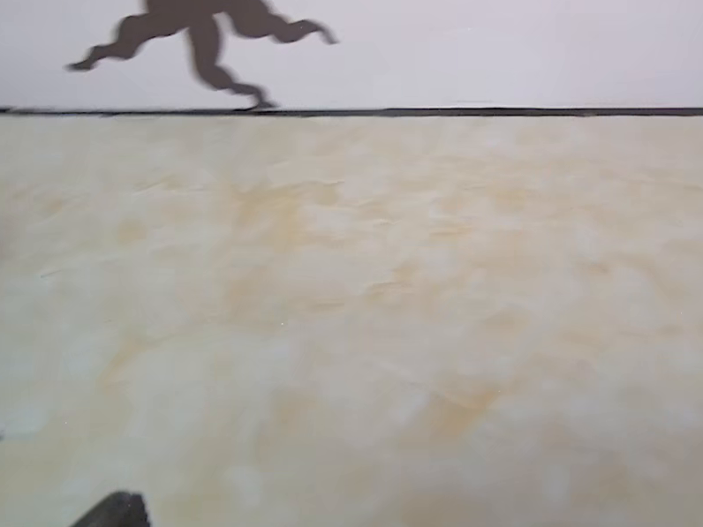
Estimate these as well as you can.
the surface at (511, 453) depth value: 316 millimeters.
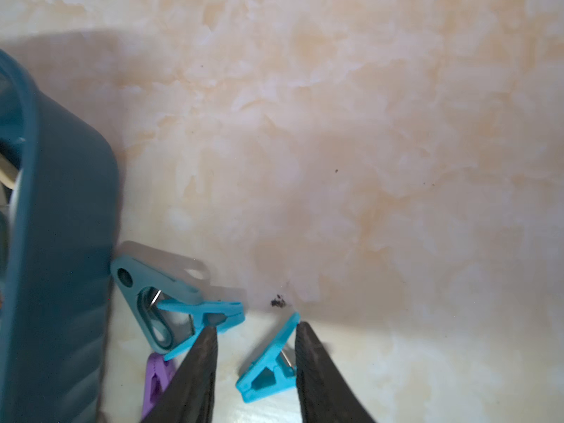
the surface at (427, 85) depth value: 152 millimeters.
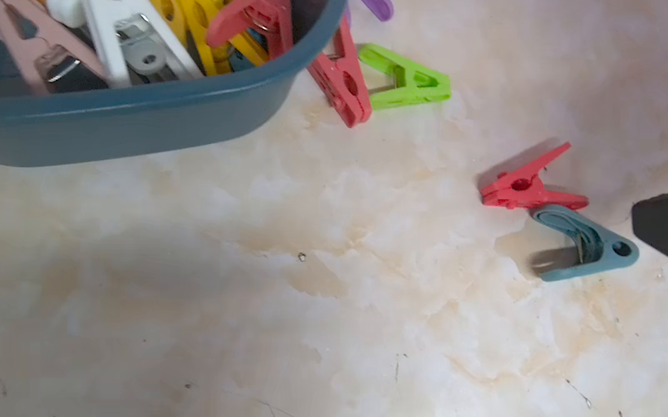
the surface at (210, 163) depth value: 181 millimeters.
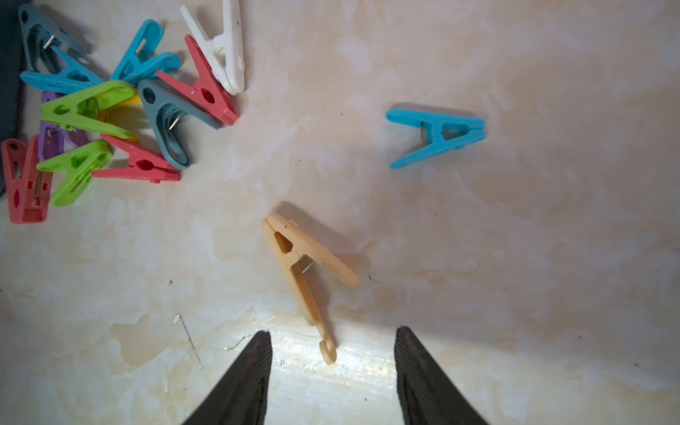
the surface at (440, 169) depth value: 136 millimeters.
